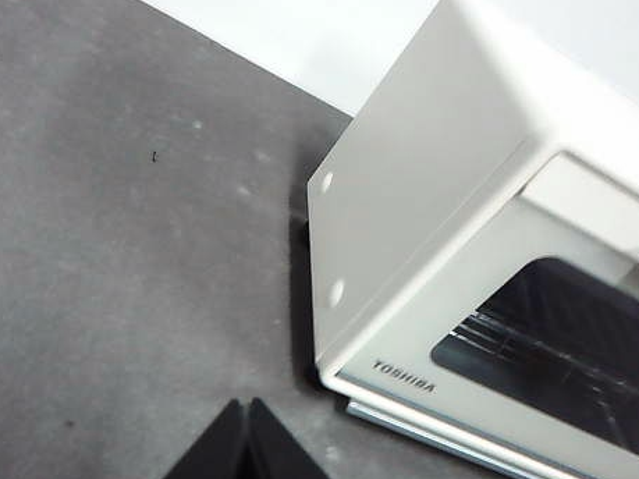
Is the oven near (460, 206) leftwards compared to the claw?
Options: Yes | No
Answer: No
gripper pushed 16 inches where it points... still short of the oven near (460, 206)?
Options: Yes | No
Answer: No
